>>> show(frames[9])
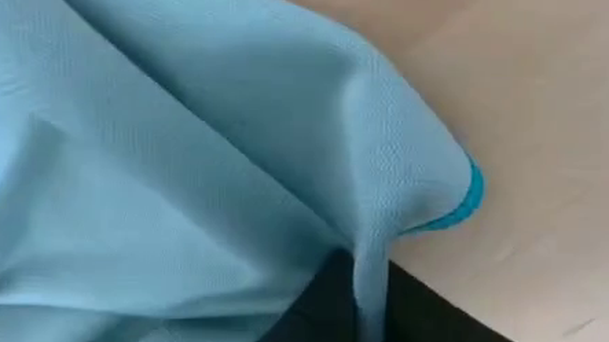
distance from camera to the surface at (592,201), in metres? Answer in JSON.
{"estimate_m": 0.085}
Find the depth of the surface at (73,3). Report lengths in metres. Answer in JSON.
{"estimate_m": 0.088}
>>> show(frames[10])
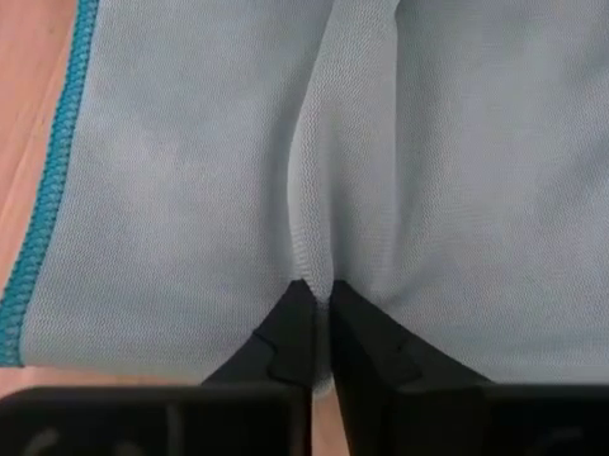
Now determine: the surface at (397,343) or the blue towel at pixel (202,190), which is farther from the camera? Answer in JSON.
{"estimate": "blue towel at pixel (202,190)"}
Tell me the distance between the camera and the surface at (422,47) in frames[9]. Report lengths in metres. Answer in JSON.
{"estimate_m": 0.079}
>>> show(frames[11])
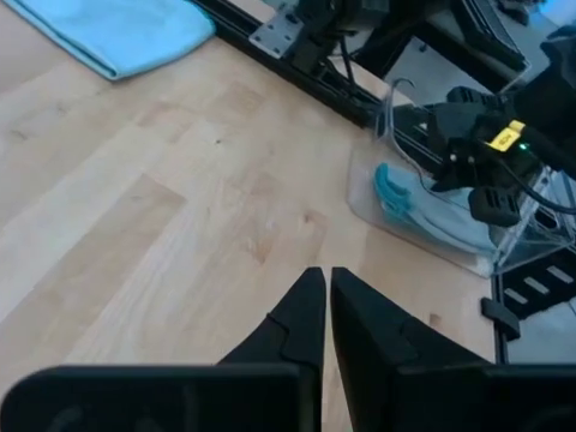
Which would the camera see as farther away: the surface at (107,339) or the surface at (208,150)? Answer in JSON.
{"estimate": "surface at (208,150)"}
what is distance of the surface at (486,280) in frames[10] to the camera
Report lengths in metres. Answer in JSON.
{"estimate_m": 0.111}
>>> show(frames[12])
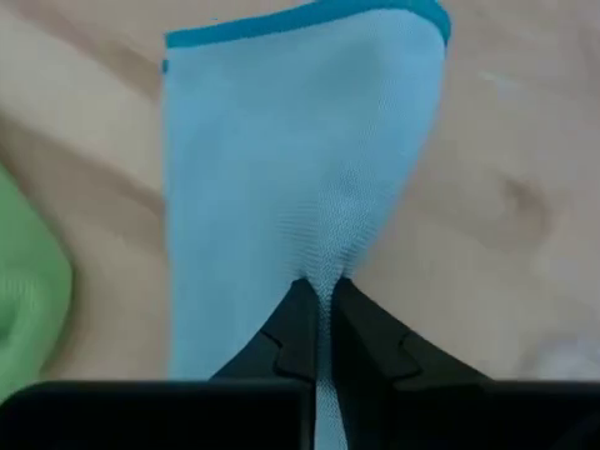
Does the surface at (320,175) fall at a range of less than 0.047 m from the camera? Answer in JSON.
{"estimate": false}
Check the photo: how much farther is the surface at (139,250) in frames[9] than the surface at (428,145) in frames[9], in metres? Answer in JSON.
{"estimate_m": 0.025}
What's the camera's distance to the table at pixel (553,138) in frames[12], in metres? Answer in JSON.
{"estimate_m": 0.180}
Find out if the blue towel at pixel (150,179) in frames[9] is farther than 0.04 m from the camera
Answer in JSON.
{"estimate": true}
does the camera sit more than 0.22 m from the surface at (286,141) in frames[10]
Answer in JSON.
{"estimate": false}
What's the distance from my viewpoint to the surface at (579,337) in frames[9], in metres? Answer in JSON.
{"estimate_m": 0.100}
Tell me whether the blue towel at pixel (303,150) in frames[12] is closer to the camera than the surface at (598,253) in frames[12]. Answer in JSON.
{"estimate": true}
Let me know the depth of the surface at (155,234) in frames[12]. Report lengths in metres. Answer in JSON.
{"estimate_m": 0.176}
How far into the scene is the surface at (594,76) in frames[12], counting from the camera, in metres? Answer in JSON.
{"estimate_m": 0.179}
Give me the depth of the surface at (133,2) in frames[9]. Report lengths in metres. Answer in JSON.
{"estimate_m": 0.085}
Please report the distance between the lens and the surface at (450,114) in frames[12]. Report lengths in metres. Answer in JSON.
{"estimate_m": 0.178}
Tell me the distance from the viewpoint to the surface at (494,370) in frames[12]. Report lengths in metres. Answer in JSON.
{"estimate_m": 0.185}
